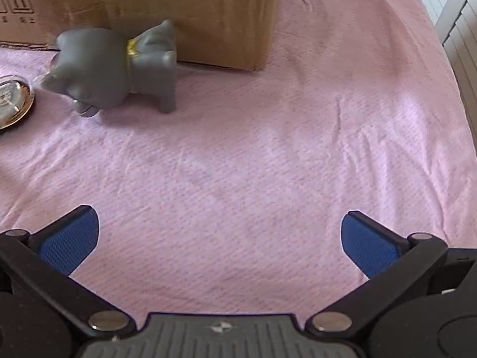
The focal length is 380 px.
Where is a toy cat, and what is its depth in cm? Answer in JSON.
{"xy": [97, 67], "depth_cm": 19.0}
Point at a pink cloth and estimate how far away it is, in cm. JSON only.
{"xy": [221, 200], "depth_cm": 18.8}
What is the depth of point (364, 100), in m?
0.229
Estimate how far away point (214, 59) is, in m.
0.229
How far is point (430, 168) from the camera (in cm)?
19.6
